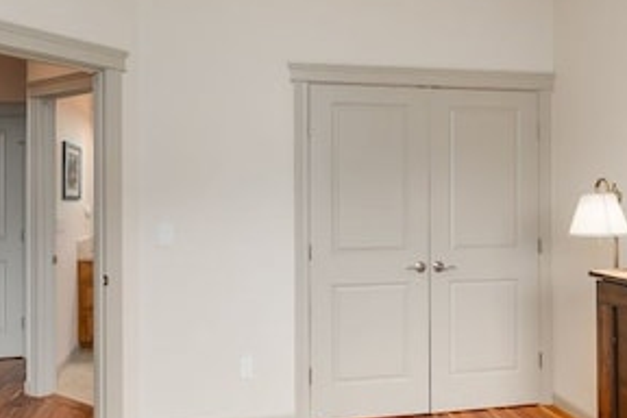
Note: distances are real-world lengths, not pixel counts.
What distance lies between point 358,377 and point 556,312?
133cm

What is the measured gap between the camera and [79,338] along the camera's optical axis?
4727 mm

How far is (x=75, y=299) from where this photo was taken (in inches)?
178

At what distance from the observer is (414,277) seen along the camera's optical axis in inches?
132

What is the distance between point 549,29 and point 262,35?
1855mm

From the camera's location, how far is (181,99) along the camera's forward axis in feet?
10.1

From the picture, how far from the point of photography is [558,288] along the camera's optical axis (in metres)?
3.40

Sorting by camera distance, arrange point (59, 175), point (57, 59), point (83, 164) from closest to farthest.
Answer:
point (57, 59), point (59, 175), point (83, 164)

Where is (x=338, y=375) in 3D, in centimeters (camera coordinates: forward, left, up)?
(330, -16, -100)

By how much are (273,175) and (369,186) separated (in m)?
0.58

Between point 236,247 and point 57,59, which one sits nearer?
point 57,59

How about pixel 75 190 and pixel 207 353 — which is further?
pixel 75 190

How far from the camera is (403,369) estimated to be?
3.37 metres

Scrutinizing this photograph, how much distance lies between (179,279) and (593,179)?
8.01 ft

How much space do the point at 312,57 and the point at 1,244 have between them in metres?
3.13

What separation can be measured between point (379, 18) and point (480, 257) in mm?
1611

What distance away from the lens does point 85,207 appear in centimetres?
473

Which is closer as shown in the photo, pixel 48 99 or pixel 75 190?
pixel 48 99

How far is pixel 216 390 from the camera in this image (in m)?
3.17

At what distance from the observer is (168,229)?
311 cm

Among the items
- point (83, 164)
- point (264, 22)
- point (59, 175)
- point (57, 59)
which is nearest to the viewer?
point (57, 59)

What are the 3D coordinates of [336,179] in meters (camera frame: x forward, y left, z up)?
(3.27, -0.14, 0.18)

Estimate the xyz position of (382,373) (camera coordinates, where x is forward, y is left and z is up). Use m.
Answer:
(3.35, -0.42, -1.00)
